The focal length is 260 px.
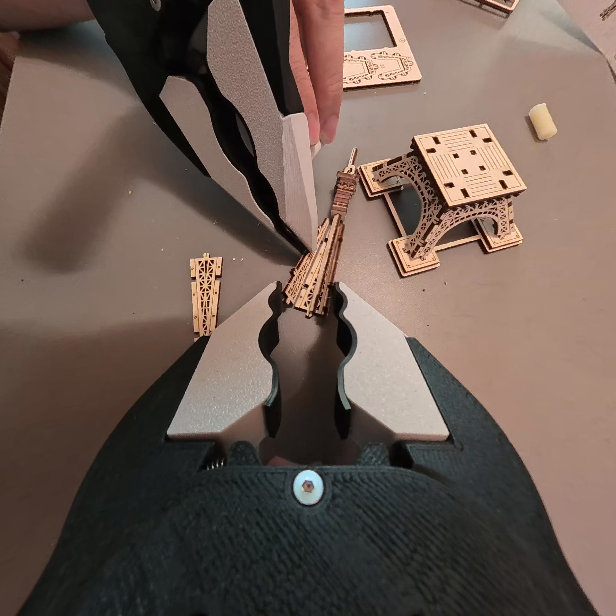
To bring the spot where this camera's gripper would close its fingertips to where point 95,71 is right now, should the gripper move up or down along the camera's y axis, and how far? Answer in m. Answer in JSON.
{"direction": "up", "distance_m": 0.168}

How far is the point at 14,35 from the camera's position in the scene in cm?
22.3

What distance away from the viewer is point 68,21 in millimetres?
202

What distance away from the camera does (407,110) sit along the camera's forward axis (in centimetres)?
19.7

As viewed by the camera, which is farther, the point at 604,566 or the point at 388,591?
the point at 604,566

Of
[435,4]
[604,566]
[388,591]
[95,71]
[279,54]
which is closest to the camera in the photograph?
[388,591]

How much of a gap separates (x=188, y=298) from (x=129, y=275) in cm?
3.9

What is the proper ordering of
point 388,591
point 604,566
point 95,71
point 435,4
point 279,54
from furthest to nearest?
point 435,4 → point 95,71 → point 604,566 → point 279,54 → point 388,591

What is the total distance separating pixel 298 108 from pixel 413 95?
0.153 metres

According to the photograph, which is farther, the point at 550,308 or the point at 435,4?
the point at 435,4

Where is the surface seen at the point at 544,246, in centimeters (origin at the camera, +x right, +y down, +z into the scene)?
(15.4, -4.0, 16.9)

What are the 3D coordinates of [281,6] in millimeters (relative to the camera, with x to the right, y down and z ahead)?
(-9, -101, 87)

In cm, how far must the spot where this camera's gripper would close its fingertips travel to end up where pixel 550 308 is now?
14.8

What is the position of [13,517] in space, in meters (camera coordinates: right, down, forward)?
(-0.137, 0.098, 0.121)

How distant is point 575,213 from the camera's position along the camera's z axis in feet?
0.577

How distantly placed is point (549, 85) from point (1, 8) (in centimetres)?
42.2

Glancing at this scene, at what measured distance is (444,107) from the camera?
0.653 feet

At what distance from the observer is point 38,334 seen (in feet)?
0.472

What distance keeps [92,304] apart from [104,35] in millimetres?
232

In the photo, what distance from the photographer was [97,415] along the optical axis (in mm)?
134

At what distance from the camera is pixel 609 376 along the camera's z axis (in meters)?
0.146

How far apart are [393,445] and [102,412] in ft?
0.483

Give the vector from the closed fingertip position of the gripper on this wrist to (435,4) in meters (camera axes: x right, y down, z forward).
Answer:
(0.115, -0.258, 0.080)

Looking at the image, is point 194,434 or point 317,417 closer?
point 194,434

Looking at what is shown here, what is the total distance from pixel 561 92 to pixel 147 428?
34.7cm

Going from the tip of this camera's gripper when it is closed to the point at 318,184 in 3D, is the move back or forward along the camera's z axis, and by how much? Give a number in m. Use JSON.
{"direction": "forward", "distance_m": 0.025}

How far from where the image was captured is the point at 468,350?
5.85 inches
